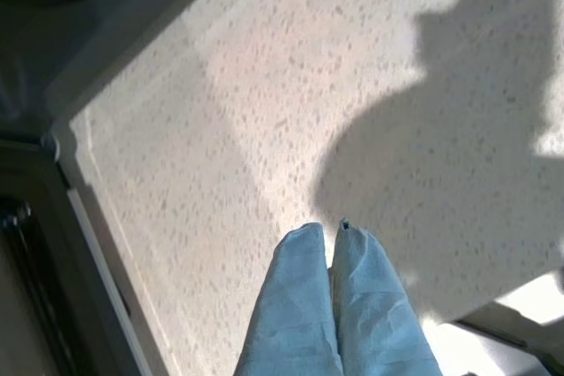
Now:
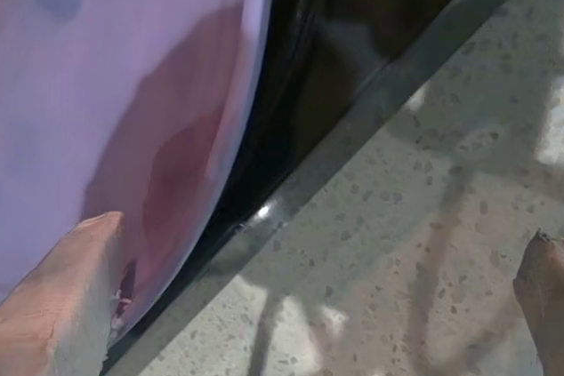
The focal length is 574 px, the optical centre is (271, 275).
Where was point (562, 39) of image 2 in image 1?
out of view
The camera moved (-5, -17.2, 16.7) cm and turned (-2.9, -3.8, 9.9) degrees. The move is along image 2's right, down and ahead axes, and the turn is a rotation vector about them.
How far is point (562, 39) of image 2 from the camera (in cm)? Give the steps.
Same point in image 1: out of view, so can't triangulate
Depth by eye ≈ 13.7 cm
